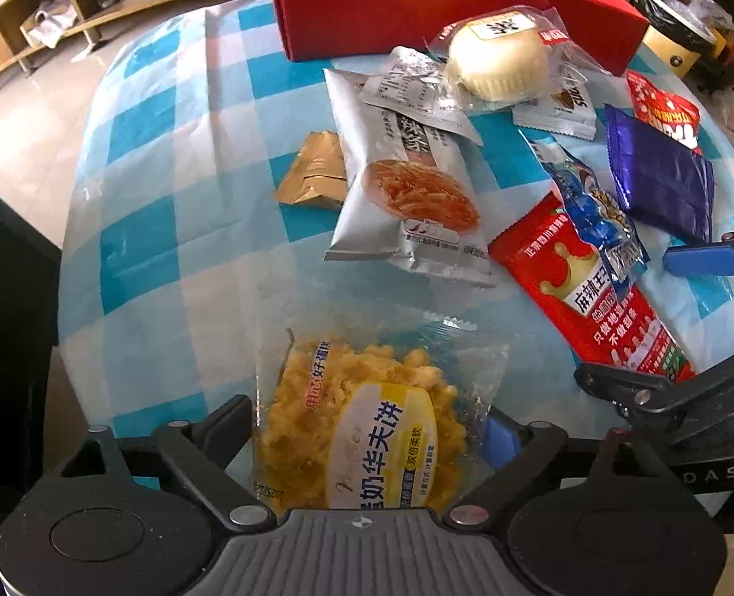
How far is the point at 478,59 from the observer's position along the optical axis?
6.39 inches

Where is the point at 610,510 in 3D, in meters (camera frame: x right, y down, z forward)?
(0.046, 0.039, 0.051)

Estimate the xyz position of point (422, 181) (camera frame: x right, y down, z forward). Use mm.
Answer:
(22, -47, 143)

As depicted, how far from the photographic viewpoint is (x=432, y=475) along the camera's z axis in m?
0.11

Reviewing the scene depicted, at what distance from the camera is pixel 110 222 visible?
0.583ft

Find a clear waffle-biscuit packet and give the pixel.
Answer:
[362,431]

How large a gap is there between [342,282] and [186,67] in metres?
0.22

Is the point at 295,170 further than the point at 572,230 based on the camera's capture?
Yes

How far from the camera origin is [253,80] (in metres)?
0.21

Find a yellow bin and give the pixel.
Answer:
(672,45)

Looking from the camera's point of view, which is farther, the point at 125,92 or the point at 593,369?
the point at 125,92

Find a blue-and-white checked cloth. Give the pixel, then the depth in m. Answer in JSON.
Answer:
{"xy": [161, 221], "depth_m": 0.174}

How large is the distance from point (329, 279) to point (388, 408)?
66 millimetres

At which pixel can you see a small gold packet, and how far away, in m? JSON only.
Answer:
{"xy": [314, 171], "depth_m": 0.173}

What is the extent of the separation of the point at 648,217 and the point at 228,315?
0.767 ft

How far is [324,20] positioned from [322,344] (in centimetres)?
20.0

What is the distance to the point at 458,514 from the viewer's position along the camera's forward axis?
0.06m

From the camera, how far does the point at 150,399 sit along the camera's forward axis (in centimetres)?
14.6

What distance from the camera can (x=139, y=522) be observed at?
49mm

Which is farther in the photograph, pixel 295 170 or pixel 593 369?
pixel 295 170

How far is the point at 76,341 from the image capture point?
0.16 m
